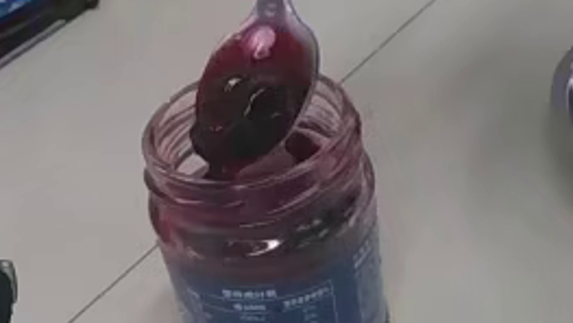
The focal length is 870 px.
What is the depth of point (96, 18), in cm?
45.3
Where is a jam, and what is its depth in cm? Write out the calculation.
Location: (271, 245)
Opposite edges: (164, 255), (377, 234)
Span in the image = sqrt((377 - 164)**2 + (255 - 234)**2) = 214 px
Actual span ~ 5.3 cm
Distance = focal length * actual span / span in the image = 870 * 5.3 / 214 = 21.5 cm
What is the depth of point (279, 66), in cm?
19.9
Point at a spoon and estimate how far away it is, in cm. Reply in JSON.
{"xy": [262, 70], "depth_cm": 19.8}
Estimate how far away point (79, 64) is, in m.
0.418
